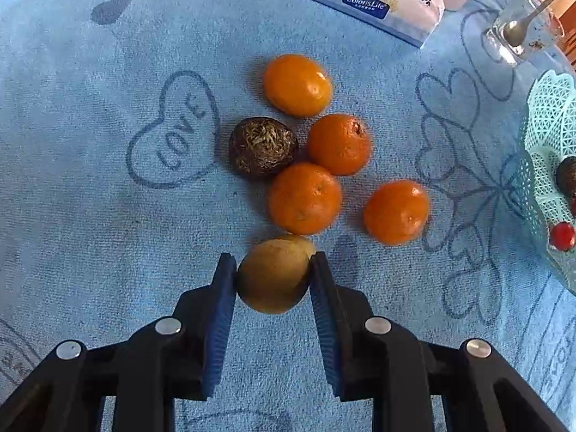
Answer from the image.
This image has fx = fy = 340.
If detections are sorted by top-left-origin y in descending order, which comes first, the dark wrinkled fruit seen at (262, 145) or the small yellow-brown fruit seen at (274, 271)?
the small yellow-brown fruit
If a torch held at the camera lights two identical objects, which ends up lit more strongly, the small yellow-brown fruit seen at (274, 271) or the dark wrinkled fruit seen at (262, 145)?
the small yellow-brown fruit
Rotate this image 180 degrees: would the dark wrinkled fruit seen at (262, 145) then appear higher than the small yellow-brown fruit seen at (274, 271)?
no
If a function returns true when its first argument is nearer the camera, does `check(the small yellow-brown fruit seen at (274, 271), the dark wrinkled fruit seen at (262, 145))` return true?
yes
